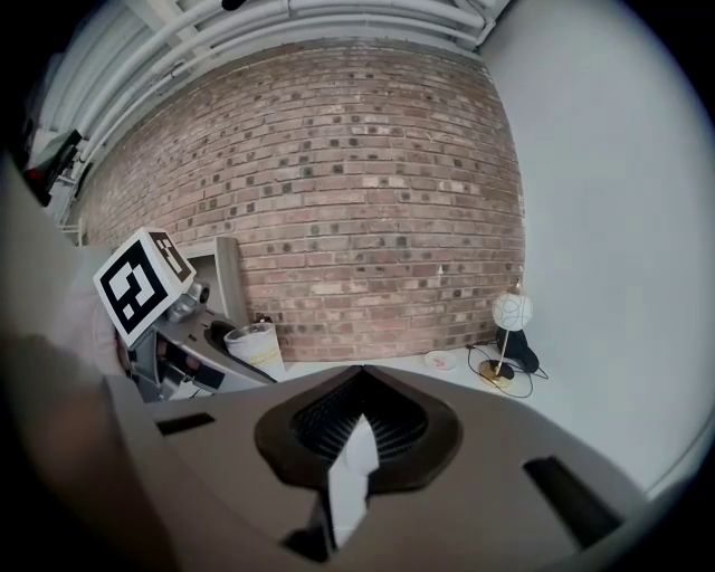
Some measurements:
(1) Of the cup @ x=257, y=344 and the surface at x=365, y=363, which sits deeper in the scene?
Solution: the surface at x=365, y=363
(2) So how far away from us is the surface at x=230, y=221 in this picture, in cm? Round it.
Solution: about 58 cm
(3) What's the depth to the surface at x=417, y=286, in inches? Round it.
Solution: about 27 in
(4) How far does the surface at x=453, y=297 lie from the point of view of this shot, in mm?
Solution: about 695 mm
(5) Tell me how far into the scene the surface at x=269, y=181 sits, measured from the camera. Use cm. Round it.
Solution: about 56 cm
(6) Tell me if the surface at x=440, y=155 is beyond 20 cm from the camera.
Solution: yes
